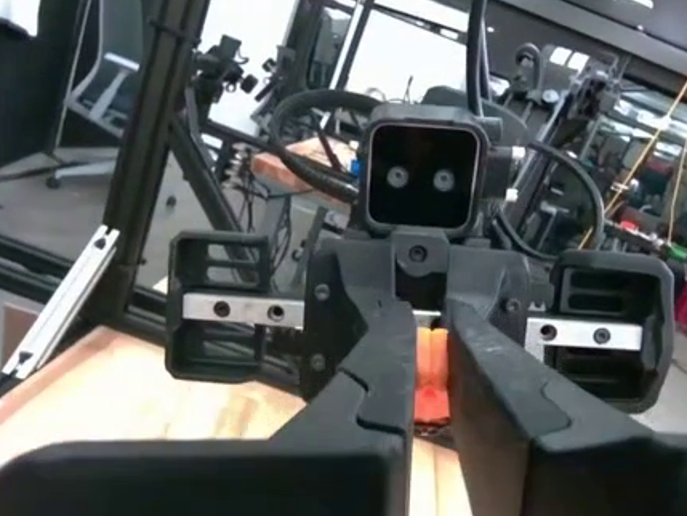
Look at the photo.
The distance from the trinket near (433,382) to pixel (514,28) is 4320 millimeters.
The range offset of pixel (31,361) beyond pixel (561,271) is 285 millimeters.
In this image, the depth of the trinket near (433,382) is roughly 101 millimeters.
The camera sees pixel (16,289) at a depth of 571 millimeters.
